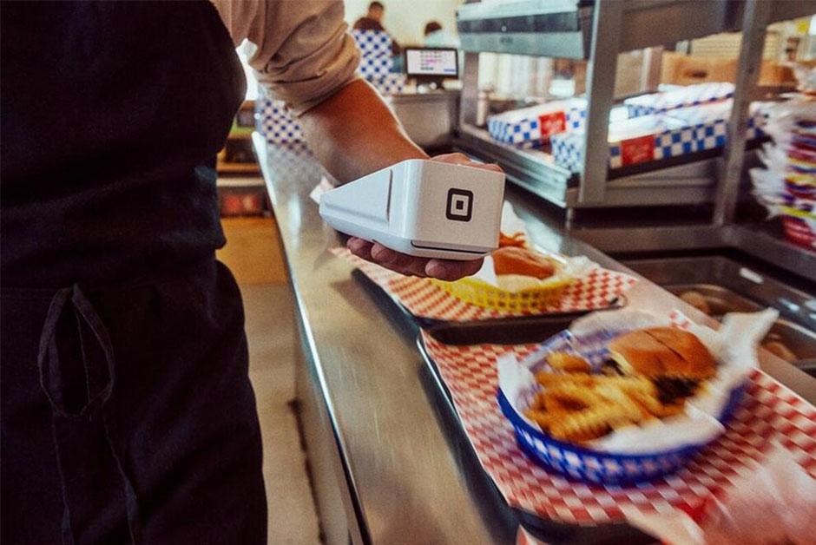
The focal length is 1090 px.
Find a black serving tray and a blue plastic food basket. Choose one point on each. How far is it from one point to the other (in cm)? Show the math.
Black serving tray: at (482, 324), depth ~ 126.4 cm
Blue plastic food basket: at (589, 457), depth ~ 90.8 cm
Offset across the image ~ 11.5 cm
Depth offset = 126.4 - 90.8 = 35.6 cm
Distance = sqrt(offset across the image**2 + depth offset**2) = sqrt(11.5**2 + 35.6**2) = 37.4 cm
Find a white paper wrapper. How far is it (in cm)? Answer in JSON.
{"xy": [698, 408], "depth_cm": 98.2}
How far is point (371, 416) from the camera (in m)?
1.071
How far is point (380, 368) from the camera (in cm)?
117.8
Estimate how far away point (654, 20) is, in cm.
166.5
